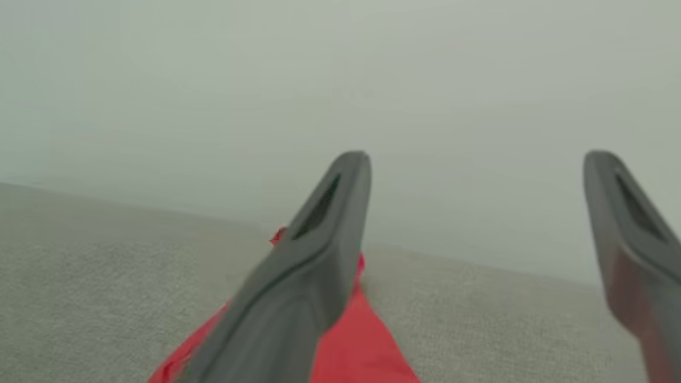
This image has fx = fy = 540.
- Estimate the camera's range to the spot at pixel (x=650, y=316).
- Close to 70 mm.
- Give me the depth of the spot at pixel (x=617, y=76).
- It's roughly 539 mm from the lens.
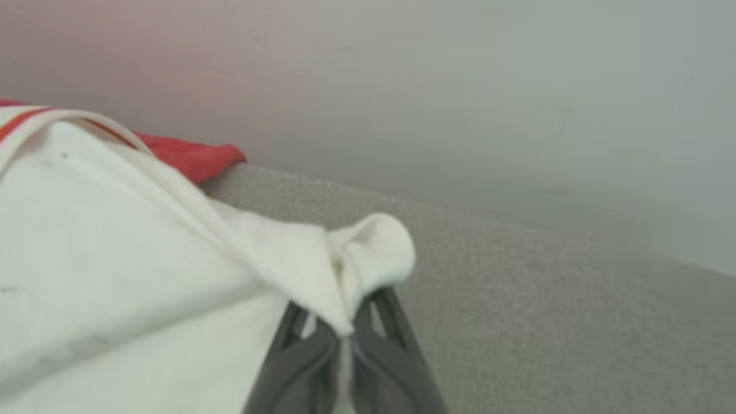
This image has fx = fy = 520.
- Estimate the camera's range to the pale wall at pixel (x=508, y=24).
- Close to 348 mm.
- Give me the depth of the spot at pixel (x=733, y=243).
- It's roughly 470 mm from the lens.
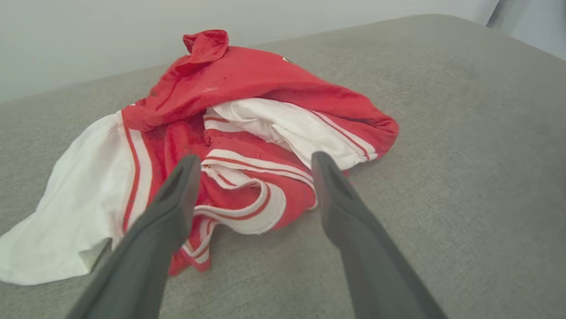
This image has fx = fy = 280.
- Estimate the camera's range to the garment at pixel (x=259, y=77).
- Close to 250 mm.
- Give me the depth of the spot at pixel (x=333, y=182).
- It's roughly 90 mm from the lens.
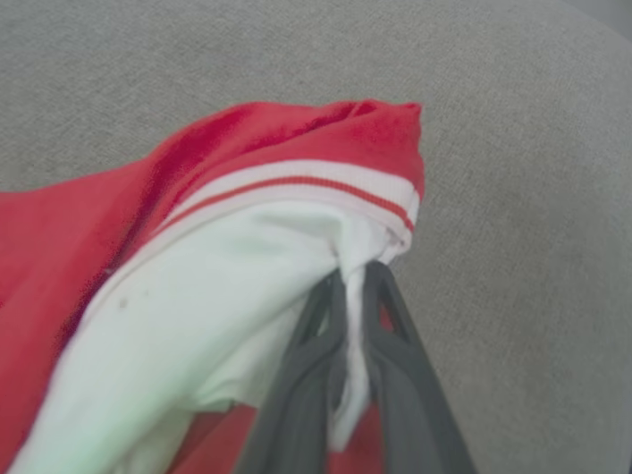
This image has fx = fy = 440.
- Estimate the camera's range to the grey cushion at pixel (x=502, y=115).
- Close to 260 mm.
- Give me the depth of the spot at pixel (x=443, y=77).
- It's roughly 270 mm from the lens.
